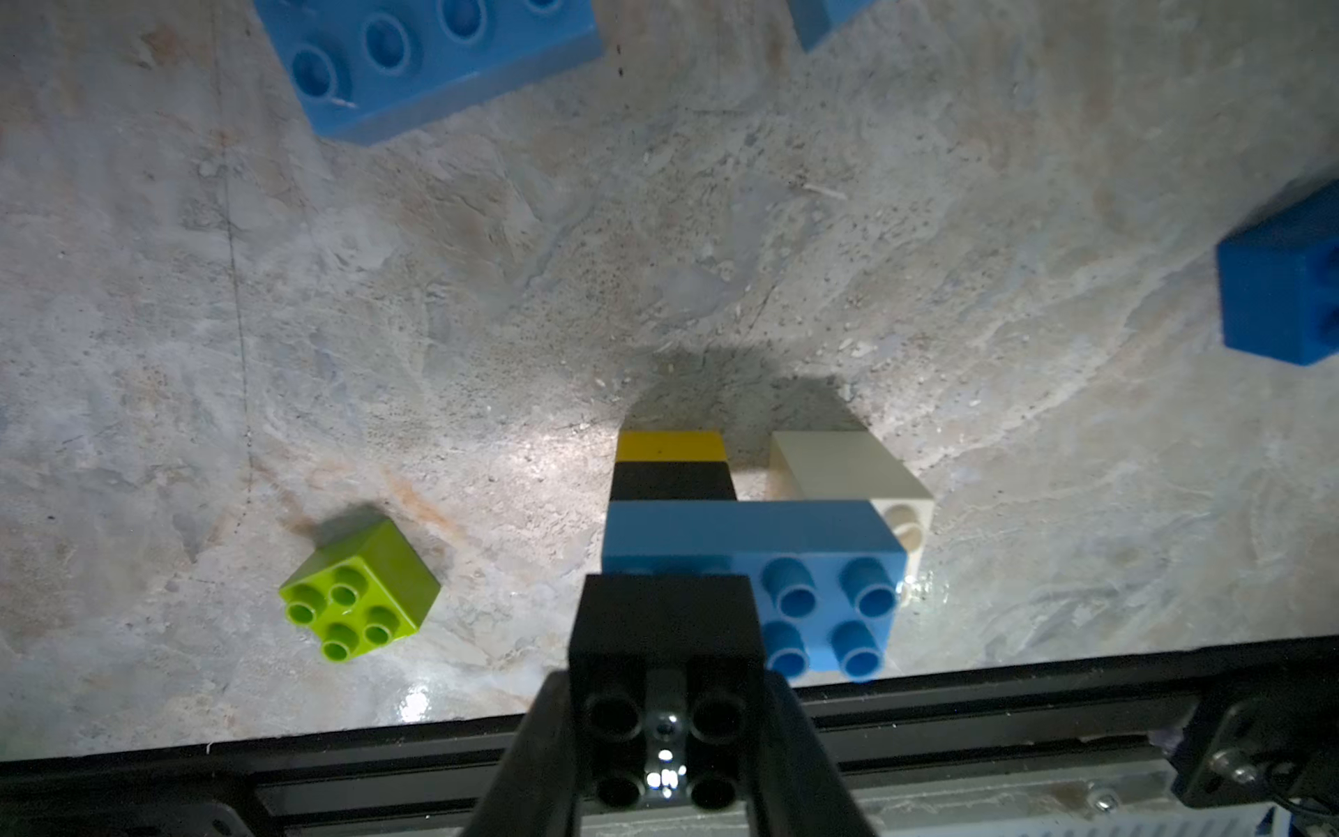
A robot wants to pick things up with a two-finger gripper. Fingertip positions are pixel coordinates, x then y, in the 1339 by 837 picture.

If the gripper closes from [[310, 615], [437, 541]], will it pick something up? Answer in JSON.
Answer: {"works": true}

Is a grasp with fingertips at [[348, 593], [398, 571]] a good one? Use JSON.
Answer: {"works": false, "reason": "too_narrow"}

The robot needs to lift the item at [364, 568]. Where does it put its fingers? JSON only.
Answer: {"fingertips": [[281, 603], [421, 506]]}

